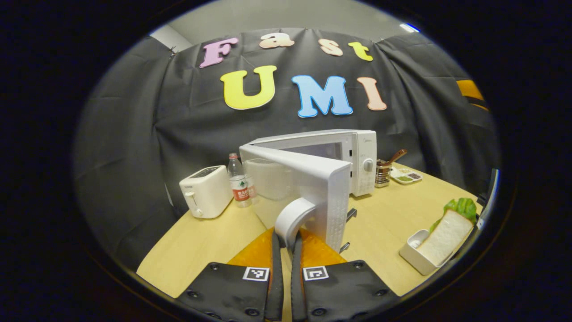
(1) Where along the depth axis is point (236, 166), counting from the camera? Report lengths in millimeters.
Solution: 534mm
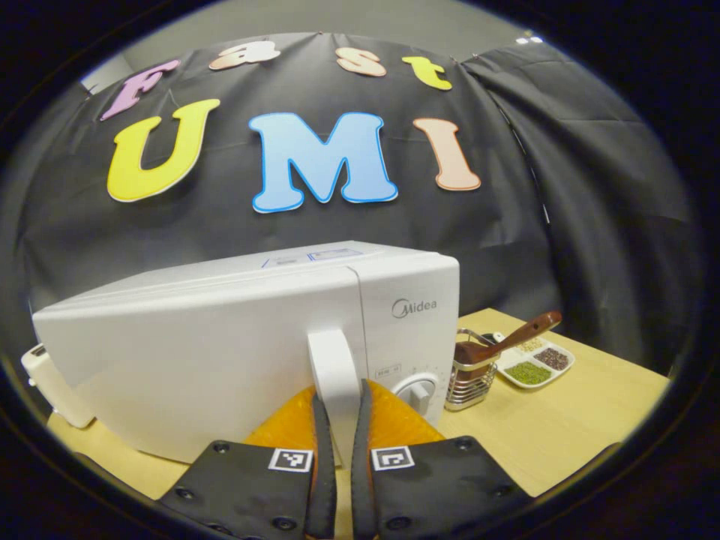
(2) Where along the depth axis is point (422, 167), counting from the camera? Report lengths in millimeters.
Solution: 600mm
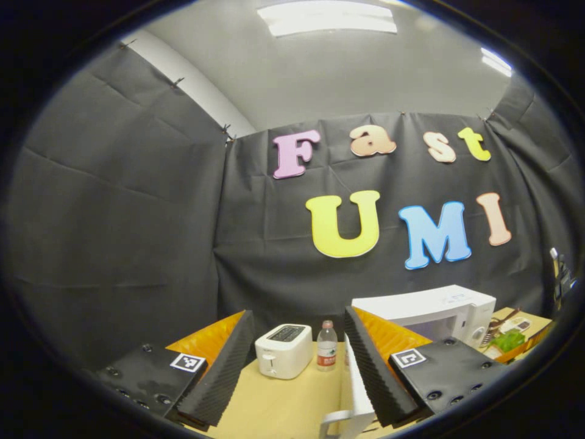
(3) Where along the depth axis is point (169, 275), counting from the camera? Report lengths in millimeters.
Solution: 643mm
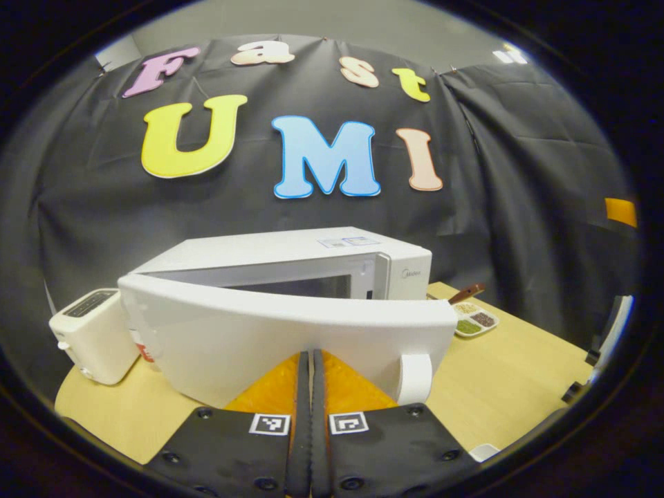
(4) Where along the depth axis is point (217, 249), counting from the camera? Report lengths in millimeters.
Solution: 316mm
